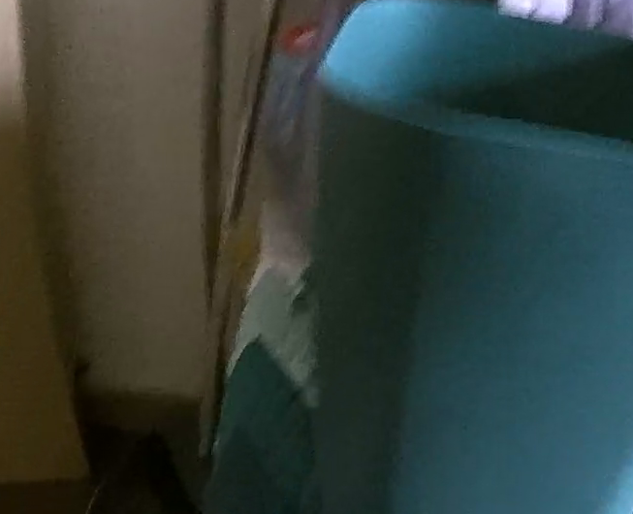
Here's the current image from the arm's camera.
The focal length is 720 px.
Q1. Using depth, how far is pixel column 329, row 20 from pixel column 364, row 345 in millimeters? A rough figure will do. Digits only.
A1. 285

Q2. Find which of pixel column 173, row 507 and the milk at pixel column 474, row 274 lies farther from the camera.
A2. not visible

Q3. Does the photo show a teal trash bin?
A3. yes

